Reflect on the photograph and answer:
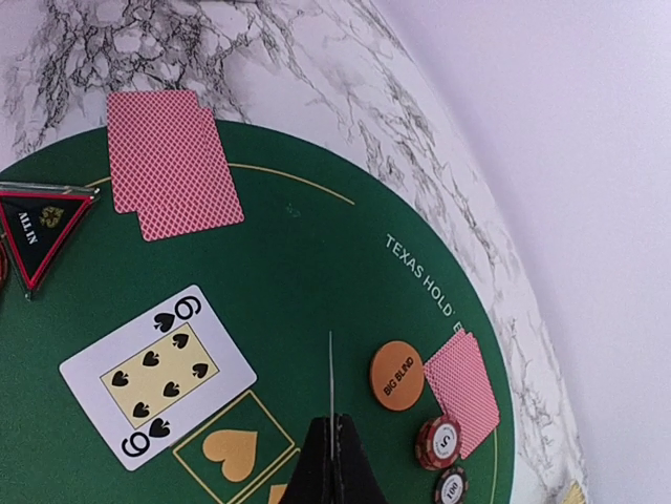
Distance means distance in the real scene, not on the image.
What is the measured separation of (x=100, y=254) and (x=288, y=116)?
17.3 centimetres

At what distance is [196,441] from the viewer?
160 mm

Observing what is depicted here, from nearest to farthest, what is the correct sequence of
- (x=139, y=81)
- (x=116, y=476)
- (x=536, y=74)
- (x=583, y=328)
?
(x=116, y=476) → (x=139, y=81) → (x=536, y=74) → (x=583, y=328)

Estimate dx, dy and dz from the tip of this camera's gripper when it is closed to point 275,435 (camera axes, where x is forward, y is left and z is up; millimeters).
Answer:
(89, 30, -52)

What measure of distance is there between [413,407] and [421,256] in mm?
121

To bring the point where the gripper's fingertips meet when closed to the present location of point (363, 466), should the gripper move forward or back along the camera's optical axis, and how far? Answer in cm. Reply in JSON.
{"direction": "back", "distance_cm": 2.6}

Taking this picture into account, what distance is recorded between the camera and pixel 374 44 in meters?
0.38

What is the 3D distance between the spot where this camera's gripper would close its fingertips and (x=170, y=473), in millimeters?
114

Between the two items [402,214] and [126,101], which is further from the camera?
[402,214]

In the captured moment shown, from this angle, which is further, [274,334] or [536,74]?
[536,74]

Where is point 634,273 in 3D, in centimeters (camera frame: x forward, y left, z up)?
(29.4, -33.6, -2.6)

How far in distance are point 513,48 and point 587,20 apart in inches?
3.89

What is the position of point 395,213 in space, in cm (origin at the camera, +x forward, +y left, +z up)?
(29.1, -5.6, 2.9)

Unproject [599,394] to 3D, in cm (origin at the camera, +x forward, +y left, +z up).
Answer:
(34.7, -35.0, -18.6)

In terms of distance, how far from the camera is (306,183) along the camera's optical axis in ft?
0.83

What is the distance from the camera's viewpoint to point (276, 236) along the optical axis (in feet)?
0.74

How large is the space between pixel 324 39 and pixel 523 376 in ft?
1.34

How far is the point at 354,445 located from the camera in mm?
76

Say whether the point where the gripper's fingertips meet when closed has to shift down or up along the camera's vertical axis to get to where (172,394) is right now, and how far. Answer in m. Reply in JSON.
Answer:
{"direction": "down", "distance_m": 0.022}

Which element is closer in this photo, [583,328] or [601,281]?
[601,281]

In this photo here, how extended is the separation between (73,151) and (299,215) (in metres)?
0.15

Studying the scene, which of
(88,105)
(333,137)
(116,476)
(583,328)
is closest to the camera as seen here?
(116,476)

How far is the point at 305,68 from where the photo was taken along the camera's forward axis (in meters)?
0.30

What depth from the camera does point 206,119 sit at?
0.23 meters

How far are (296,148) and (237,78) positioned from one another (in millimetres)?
75

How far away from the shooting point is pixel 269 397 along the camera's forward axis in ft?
0.62

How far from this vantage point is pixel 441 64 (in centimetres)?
41.5
